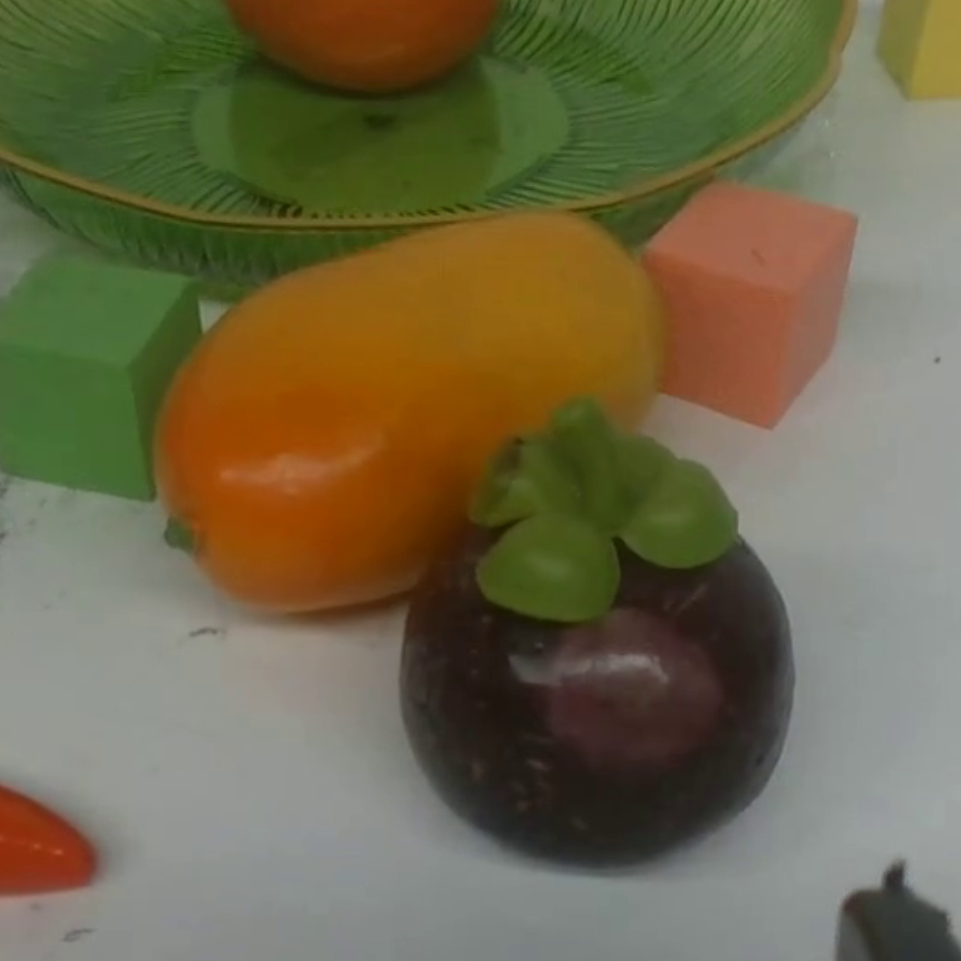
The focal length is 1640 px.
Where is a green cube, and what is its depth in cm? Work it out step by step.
Position in the image: (93, 332)
Edges: (60, 486), (100, 263)
Span in pixels = √((100 − 60)² + (486 − 263)²) = 227 px
Actual span ≈ 4.7 cm
Distance from the camera = focal length × actual span / span in pixels = 1640 × 4.7 / 227 = 34.0 cm
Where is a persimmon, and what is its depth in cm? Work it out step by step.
Position in the image: (366, 6)
Edges: (228, 12), (496, 12)
Span in pixels = 496 − 228 = 268 px
Actual span ≈ 7.5 cm
Distance from the camera = focal length × actual span / span in pixels = 1640 × 7.5 / 268 = 45.9 cm
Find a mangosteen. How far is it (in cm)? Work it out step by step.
Position in the image: (599, 661)
Edges: (497, 841), (718, 479)
Span in pixels = √((718 − 497)² + (841 − 479)²) = 424 px
Actual span ≈ 6.5 cm
Distance from the camera = focal length × actual span / span in pixels = 1640 × 6.5 / 424 = 25.1 cm
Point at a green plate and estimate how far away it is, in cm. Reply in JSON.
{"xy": [214, 169], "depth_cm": 44.3}
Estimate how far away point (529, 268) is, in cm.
30.7
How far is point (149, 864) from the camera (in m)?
0.27
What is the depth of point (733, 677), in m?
0.24
